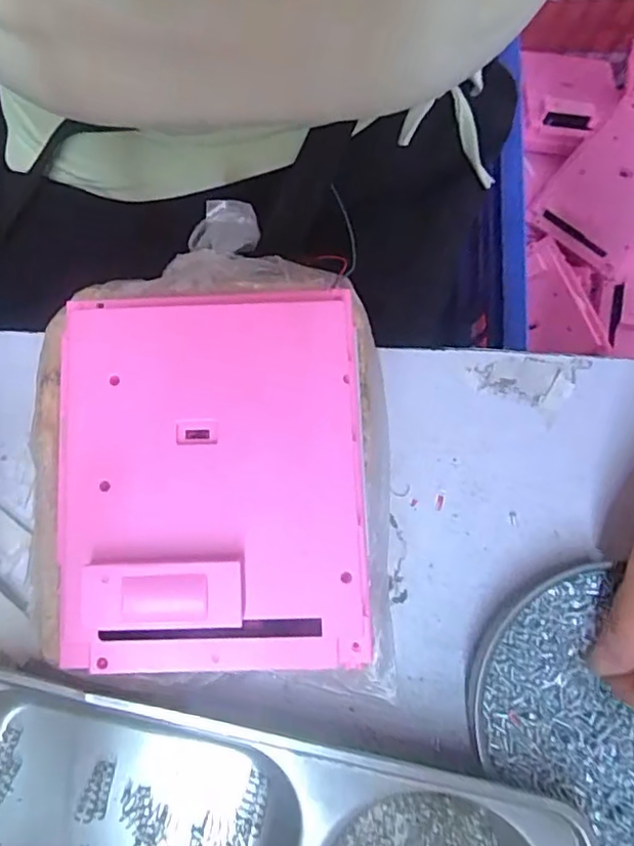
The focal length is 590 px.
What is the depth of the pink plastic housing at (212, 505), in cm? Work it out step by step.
Edges: (212, 296), (212, 671)
True span: about 15.4 cm
Span in the image = 671 - 296 = 375 px
Distance = focal length * true span / span in the image = 590 * 15.4 / 375 = 24.2 cm
